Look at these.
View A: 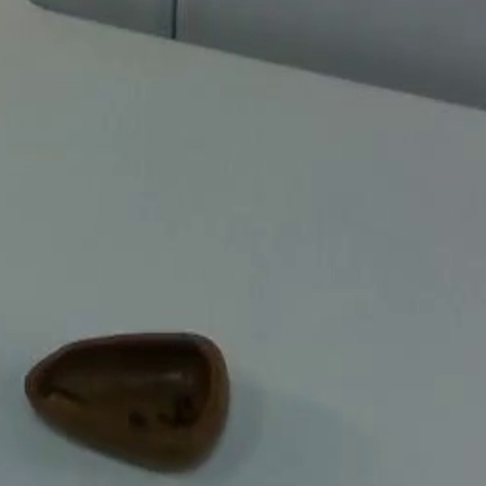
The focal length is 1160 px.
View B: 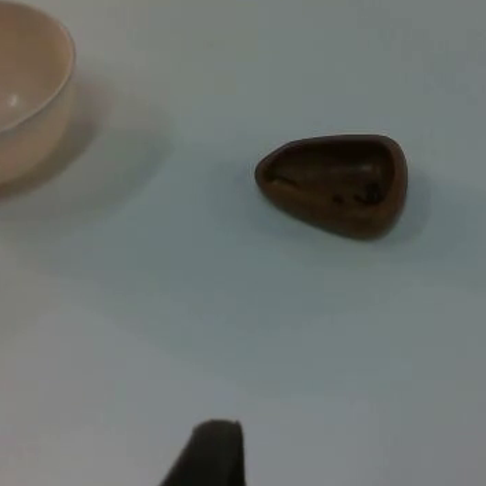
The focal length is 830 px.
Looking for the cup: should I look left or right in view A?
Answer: Left
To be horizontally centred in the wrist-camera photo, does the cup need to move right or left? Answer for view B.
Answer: Left
